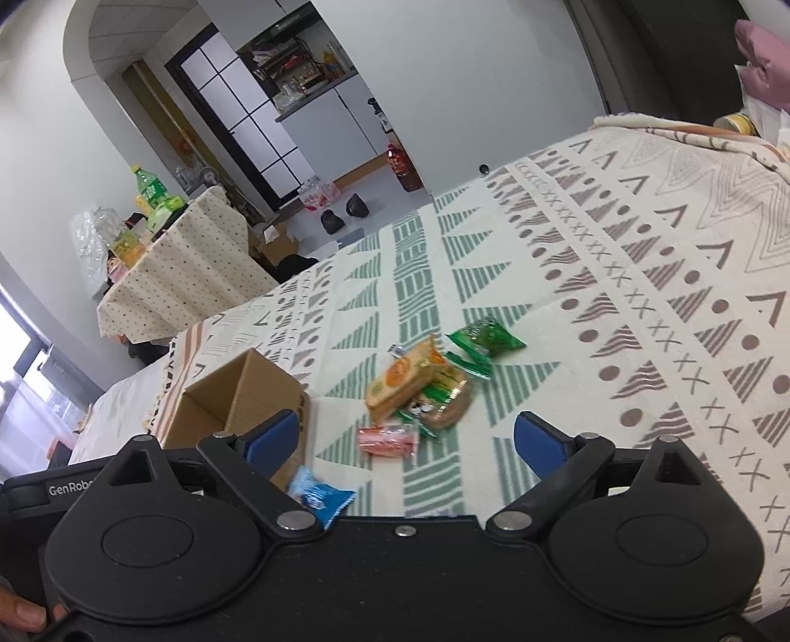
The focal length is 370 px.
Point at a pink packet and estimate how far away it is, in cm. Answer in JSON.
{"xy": [387, 440], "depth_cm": 30.1}
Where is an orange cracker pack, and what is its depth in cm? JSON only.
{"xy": [402, 378], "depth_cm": 32.2}
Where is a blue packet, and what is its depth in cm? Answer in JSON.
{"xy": [321, 493], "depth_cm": 29.0}
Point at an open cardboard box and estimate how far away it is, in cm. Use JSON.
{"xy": [256, 389], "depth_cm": 33.6}
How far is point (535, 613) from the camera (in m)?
0.035
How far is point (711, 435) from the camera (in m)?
0.171
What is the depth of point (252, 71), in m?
2.350
